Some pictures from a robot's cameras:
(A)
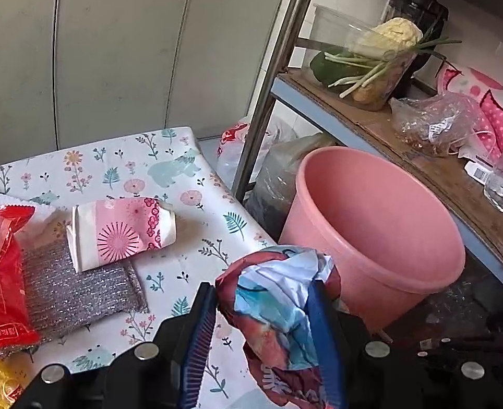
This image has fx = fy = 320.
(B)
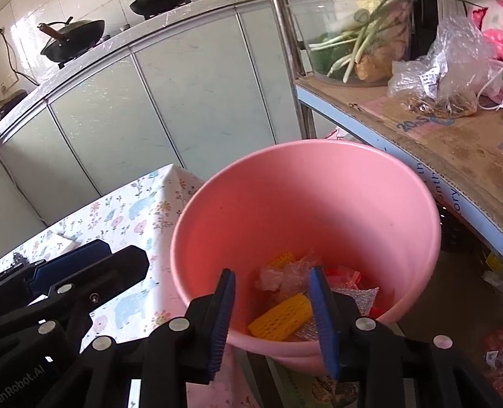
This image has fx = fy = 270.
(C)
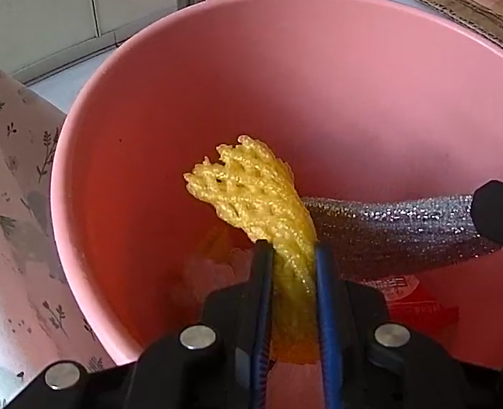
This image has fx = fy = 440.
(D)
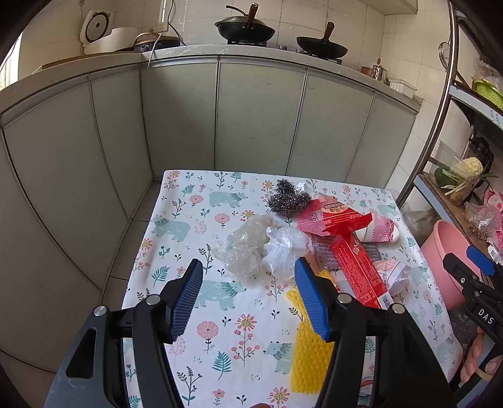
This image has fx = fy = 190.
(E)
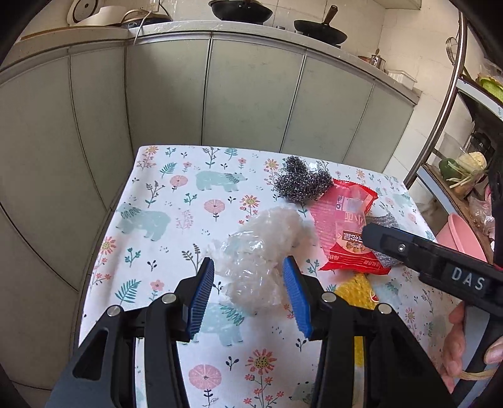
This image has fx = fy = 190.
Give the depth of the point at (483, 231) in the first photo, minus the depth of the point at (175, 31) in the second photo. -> -38.0 centimeters
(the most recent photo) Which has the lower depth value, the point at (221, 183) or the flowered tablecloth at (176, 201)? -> the flowered tablecloth at (176, 201)
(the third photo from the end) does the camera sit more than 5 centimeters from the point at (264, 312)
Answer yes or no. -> yes
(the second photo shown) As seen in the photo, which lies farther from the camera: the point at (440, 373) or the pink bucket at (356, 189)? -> the pink bucket at (356, 189)
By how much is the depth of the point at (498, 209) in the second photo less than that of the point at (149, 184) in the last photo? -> 7.1 centimeters
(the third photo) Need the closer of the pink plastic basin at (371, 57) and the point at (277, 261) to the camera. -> the point at (277, 261)
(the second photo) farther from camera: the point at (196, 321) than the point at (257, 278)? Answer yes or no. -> no
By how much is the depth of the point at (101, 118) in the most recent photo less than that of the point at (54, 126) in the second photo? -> 30.5 centimeters
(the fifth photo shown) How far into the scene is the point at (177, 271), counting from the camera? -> 15.2 centimeters
